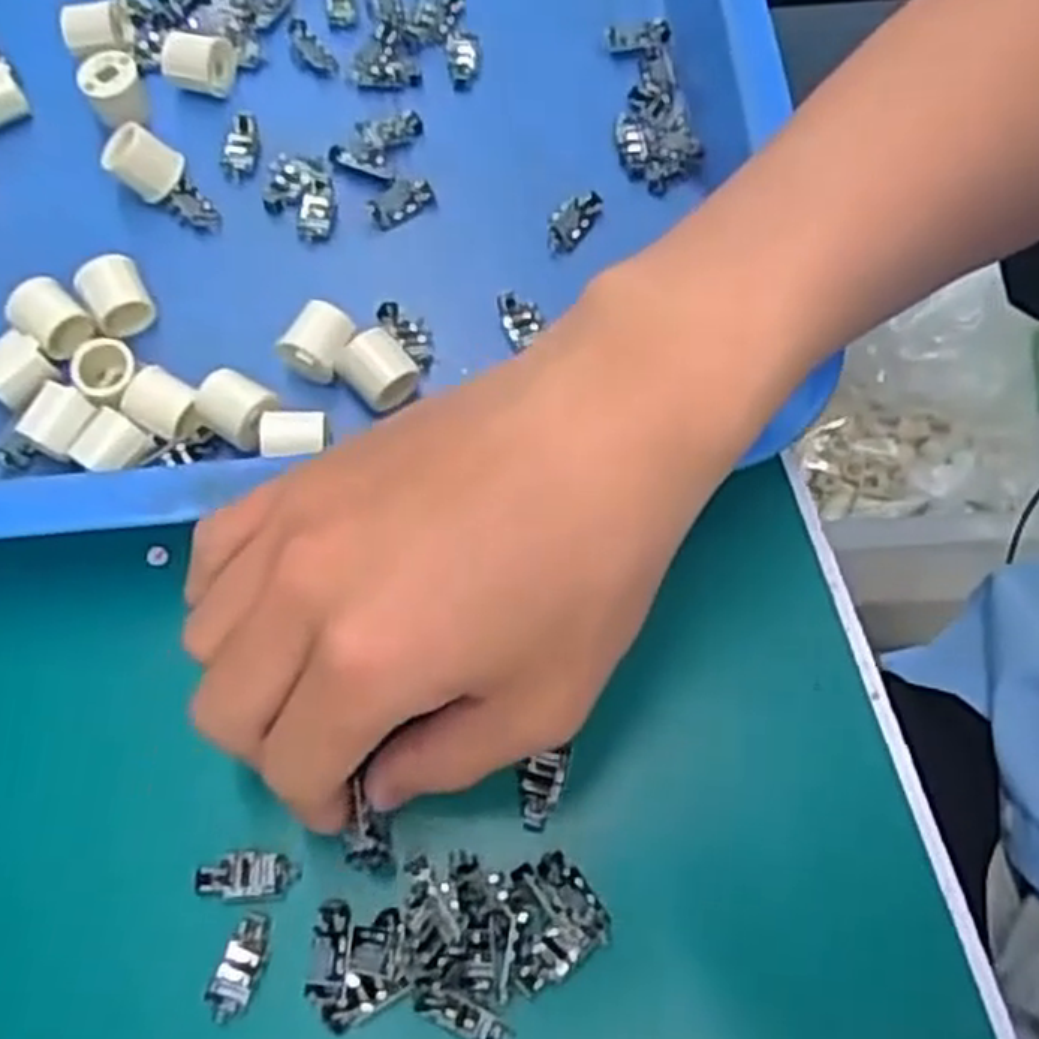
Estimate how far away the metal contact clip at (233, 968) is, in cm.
28.5
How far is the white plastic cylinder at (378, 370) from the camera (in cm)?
34.3
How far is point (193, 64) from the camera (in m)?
0.384
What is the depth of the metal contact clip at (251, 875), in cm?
29.4
